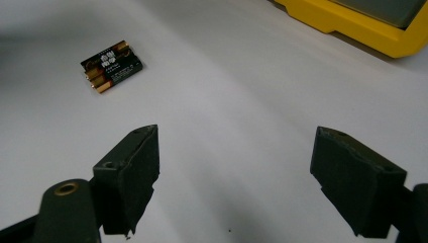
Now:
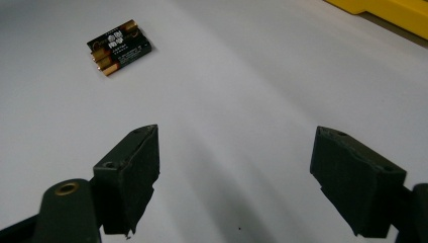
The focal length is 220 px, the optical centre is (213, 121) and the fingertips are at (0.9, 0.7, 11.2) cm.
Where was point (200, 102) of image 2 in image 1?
[191, 114]
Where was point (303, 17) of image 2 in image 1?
[281, 36]
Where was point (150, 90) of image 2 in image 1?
[143, 105]
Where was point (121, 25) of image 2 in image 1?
[113, 46]
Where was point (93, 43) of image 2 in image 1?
[86, 62]
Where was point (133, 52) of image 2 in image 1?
[125, 71]
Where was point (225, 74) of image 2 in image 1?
[214, 88]
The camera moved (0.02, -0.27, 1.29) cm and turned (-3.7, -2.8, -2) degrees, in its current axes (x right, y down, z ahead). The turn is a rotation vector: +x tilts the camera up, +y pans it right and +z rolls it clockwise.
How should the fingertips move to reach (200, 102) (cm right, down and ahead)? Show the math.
In image 1: (191, 114)
Lens distortion: small
Without the rotation = (191, 114) rotated by (3.7, 2.8, 2) degrees = (202, 99)
Shift in y = 99 - 102 = -3 px, too small to triangulate
Depth by eye ≈ 16.8 cm
Right of the camera = (x - centre x) * depth / focal length = (200 - 213) * 16.8 / 220 = -1.0 cm
Down from the camera = (y - centre y) * depth / focal length = (102 - 121) * 16.8 / 220 = -1.5 cm
Offset = (right, down, depth) - fingertips = (-1.0, -1.5, 16.8) - (0.9, 0.7, 11.2) = (-1.9, -2.2, 5.6) cm
Would the fingertips close on that exact spot? no
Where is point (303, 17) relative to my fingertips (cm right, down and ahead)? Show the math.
In image 1: (281, 36)
Lens distortion: small
Without the rotation = (281, 36) rotated by (3.7, 2.8, 2) degrees = (298, 20)
Shift in x = 298 - 303 = -5 px, too small to triangulate
Depth by eye ≈ 20.3 cm
Right of the camera = (x - centre x) * depth / focal length = (303 - 213) * 20.3 / 220 = 8.3 cm
Down from the camera = (y - centre y) * depth / focal length = (17 - 121) * 20.3 / 220 = -9.6 cm
Offset = (right, down, depth) - fingertips = (8.3, -9.6, 20.3) - (0.9, 0.7, 11.2) = (7.4, -10.3, 9.1) cm
Would the fingertips close on that exact spot? no
